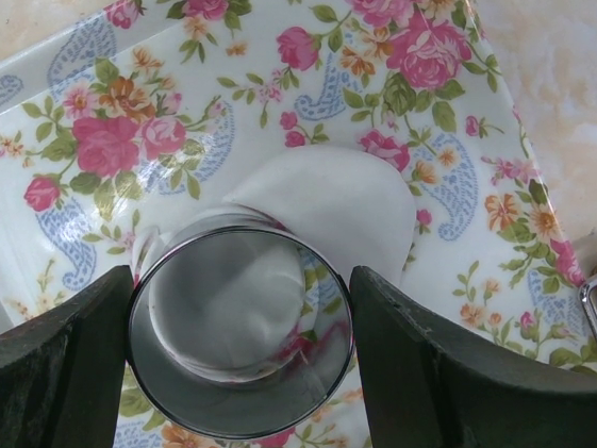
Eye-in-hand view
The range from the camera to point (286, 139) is 172 millimeters.
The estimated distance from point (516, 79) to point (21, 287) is 207 millimeters.
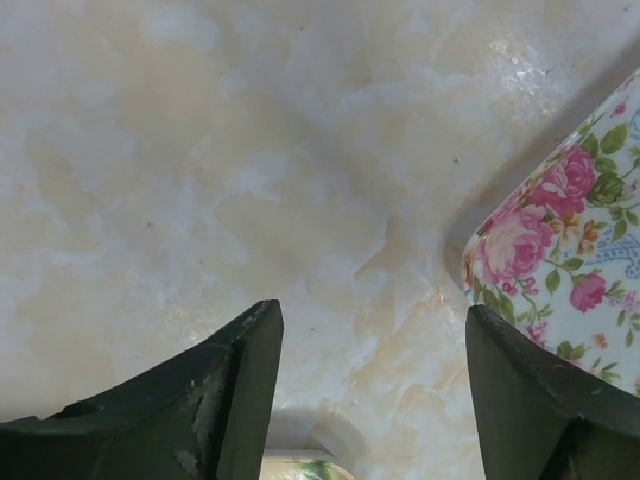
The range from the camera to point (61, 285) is 202 millimeters.
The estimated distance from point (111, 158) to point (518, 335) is 153 millimeters.
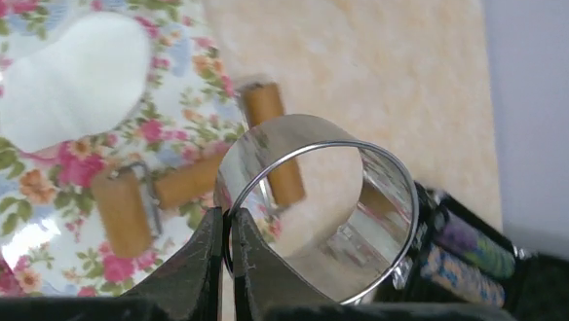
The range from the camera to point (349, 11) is 432 millimeters.
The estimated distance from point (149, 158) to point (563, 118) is 505 millimeters.
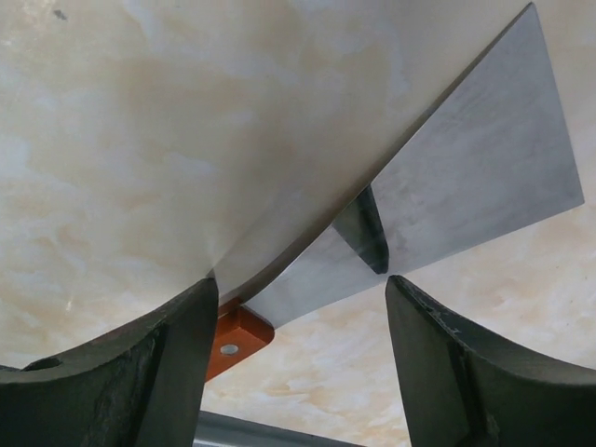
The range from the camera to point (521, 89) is 115 millimeters.
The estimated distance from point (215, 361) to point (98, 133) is 102 millimeters.
